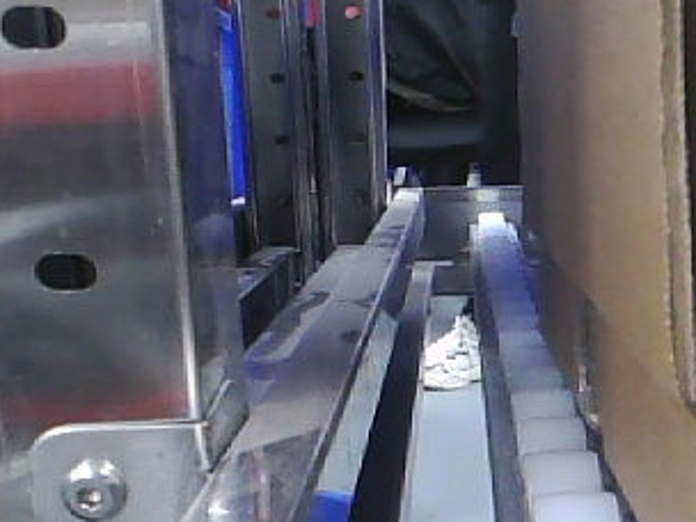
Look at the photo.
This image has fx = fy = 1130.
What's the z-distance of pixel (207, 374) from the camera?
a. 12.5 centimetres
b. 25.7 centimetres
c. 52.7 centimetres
b.
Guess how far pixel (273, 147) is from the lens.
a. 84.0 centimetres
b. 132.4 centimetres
a.
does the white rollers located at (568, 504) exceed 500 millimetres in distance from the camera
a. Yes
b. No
b.
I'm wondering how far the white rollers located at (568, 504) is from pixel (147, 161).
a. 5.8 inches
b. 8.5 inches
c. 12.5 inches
a.
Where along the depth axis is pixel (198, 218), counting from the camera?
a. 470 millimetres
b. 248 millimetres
b.
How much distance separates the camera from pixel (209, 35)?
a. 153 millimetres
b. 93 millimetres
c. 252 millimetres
c.
